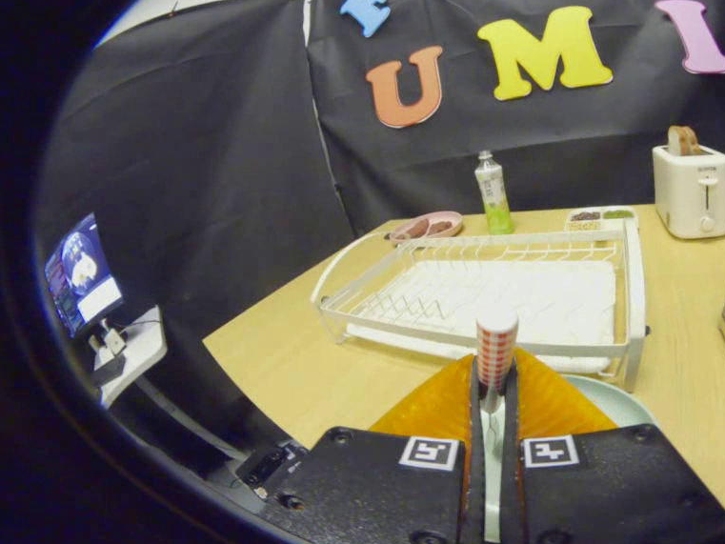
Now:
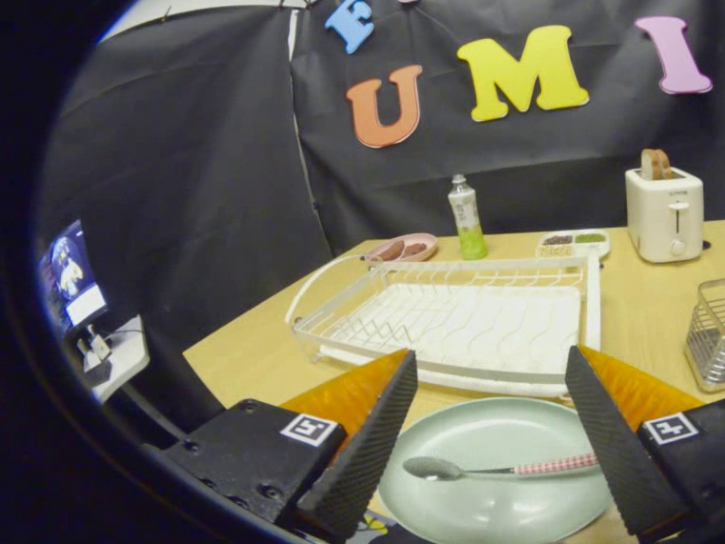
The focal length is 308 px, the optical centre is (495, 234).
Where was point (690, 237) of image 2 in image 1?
[719, 213]
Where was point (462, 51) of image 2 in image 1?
[482, 32]
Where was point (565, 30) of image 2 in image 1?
[585, 11]
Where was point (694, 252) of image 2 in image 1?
[724, 229]
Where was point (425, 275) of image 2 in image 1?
[454, 251]
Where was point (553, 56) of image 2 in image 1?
[575, 36]
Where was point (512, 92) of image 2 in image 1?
[534, 71]
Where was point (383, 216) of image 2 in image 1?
[407, 196]
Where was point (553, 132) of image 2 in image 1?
[578, 110]
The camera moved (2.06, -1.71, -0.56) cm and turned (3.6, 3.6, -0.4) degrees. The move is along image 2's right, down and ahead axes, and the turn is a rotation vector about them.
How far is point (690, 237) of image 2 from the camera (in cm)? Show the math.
Same point in image 1: (719, 213)
Lens distortion: too large to triangulate
Estimated depth: about 47.2 cm
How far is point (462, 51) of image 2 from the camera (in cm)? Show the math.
Same point in image 1: (482, 32)
Lens distortion: too large to triangulate
Estimated depth: about 74.4 cm
